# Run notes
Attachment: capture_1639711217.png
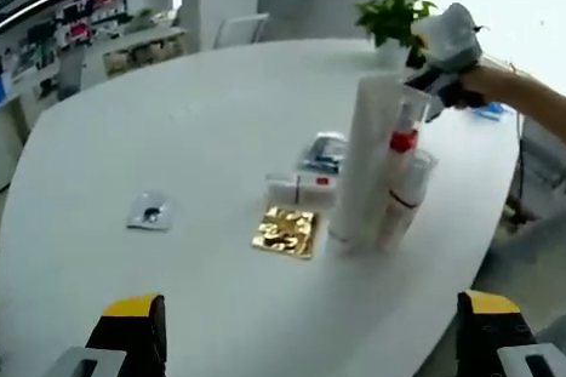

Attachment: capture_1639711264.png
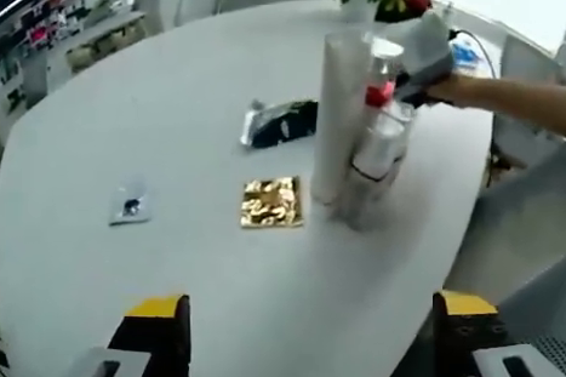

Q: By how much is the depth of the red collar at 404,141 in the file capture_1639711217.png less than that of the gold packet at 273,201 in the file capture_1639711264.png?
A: 2.7 inches.
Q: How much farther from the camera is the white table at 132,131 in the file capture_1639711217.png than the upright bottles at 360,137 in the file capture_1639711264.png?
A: 9.3 inches.
